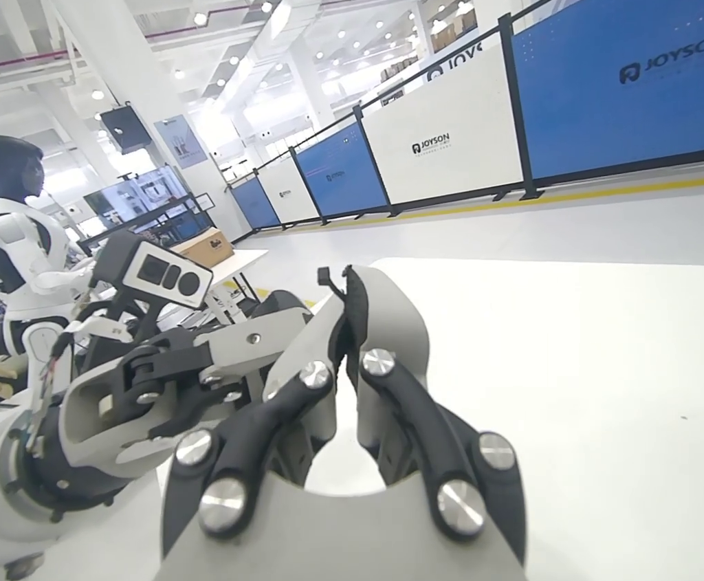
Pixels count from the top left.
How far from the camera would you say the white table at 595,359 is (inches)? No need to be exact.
Roughly 12 in
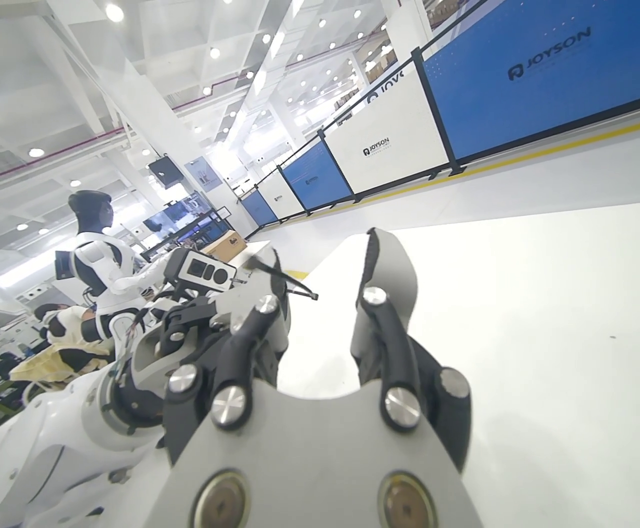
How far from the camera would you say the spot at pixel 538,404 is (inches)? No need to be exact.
Roughly 8 in
